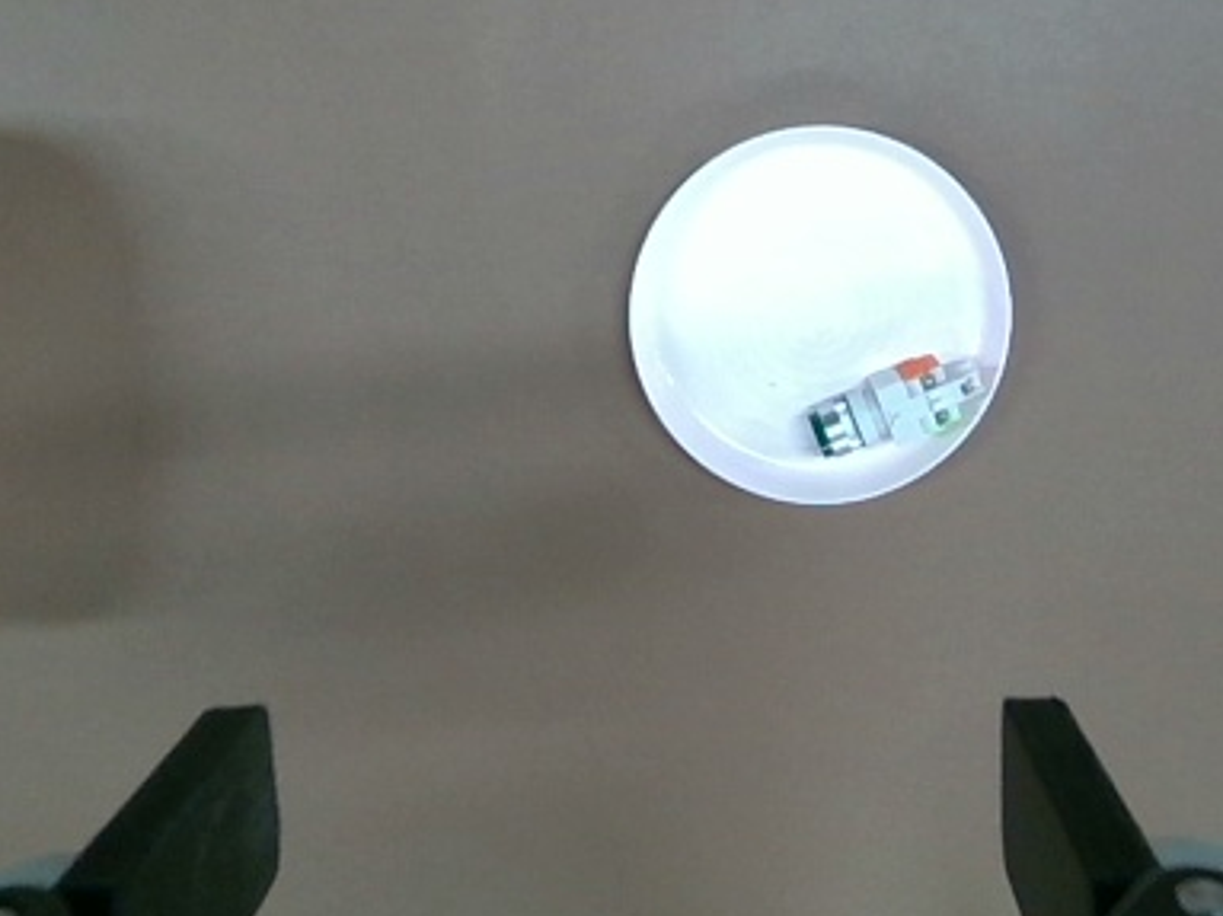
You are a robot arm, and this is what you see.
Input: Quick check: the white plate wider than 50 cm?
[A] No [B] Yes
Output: A
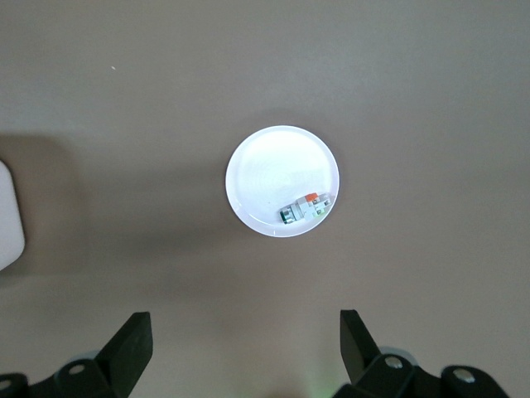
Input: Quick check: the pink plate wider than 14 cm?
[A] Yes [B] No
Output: A
